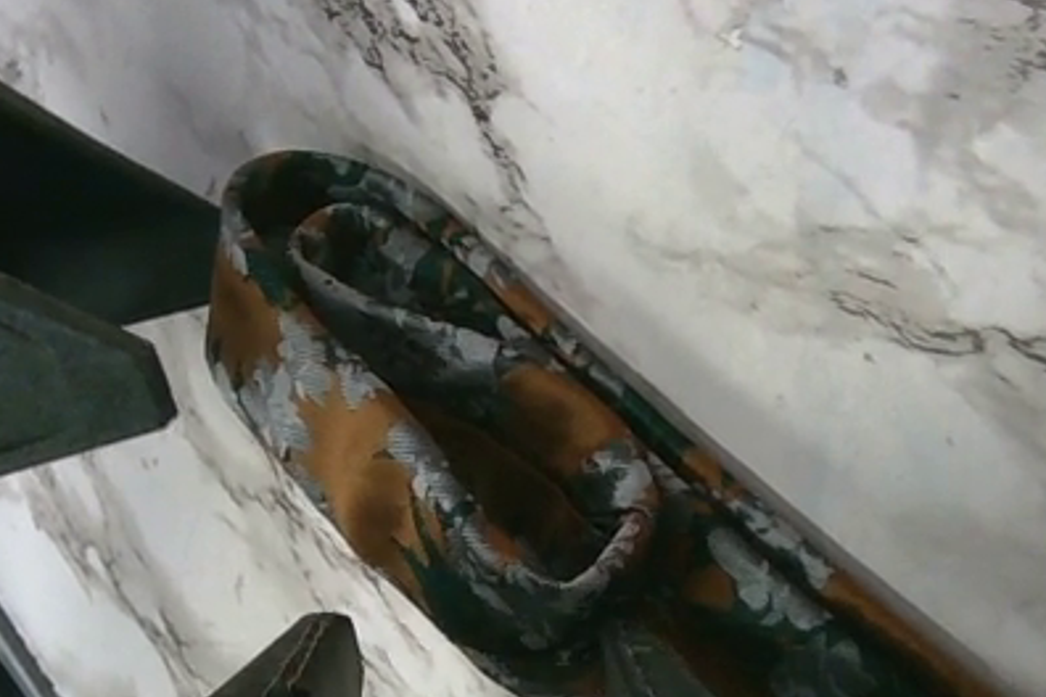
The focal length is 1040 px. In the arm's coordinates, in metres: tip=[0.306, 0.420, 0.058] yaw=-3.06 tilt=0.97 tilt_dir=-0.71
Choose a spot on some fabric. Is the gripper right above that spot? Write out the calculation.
Fabric: at (479, 455)
Going straight down, the gripper lands at: (472, 639)
Gap right in the image ≈ -0.012 m
Gap up in the image ≈ 0.023 m
Image right, in the arm's axes = (cos(yaw), sin(yaw)) = (cos(-3.06), sin(-3.06)) = (-0.997, -0.082)
Image up, in the arm's axes = (-sin(yaw), cos(yaw)) = (0.082, -0.997)
Move = gap right · image right + gap up · image up = -0.012 · (-0.997, -0.082) + 0.023 · (0.082, -0.997) = (0.014, -0.022) m
Target = tip + move = (0.306, 0.420) + (0.014, -0.022) = (0.320, 0.398) m
Length of the move = √(0.014² + (-0.022)²) = 0.026 m
Lined up (within 0.02 m)? 0.026 ≥ 0.02, so no
